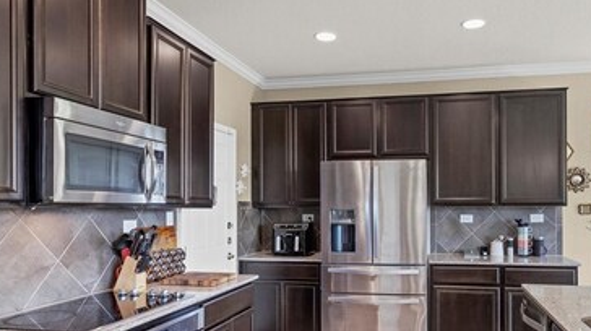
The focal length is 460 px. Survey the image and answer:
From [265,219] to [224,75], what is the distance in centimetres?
151

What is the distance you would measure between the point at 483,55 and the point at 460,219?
1.55m

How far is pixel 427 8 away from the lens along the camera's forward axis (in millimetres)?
3153

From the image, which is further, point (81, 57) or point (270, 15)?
point (270, 15)

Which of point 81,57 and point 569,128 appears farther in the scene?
point 569,128

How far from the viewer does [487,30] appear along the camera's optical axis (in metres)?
3.46

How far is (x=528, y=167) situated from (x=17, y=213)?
3728 mm

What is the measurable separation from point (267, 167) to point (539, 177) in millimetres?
2557

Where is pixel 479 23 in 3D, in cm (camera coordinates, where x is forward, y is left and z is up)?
(334, -137, 104)

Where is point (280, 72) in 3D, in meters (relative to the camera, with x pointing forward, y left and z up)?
(4.78, 0.13, 0.92)

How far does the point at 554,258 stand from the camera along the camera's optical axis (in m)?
3.81

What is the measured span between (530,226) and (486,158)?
84cm

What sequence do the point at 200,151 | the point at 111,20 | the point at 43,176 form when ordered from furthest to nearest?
1. the point at 200,151
2. the point at 111,20
3. the point at 43,176

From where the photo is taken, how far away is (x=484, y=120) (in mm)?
4029

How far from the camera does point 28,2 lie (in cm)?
195

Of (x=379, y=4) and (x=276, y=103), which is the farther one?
(x=276, y=103)

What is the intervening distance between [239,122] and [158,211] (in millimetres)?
1570

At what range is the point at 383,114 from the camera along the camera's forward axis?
4303mm

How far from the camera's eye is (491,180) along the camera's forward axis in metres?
3.97

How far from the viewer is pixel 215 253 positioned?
13.0 ft

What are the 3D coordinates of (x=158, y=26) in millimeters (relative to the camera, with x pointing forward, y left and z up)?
(2723, 733, 751)

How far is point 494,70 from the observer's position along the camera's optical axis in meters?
4.35

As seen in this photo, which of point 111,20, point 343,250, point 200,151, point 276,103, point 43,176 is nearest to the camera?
point 43,176
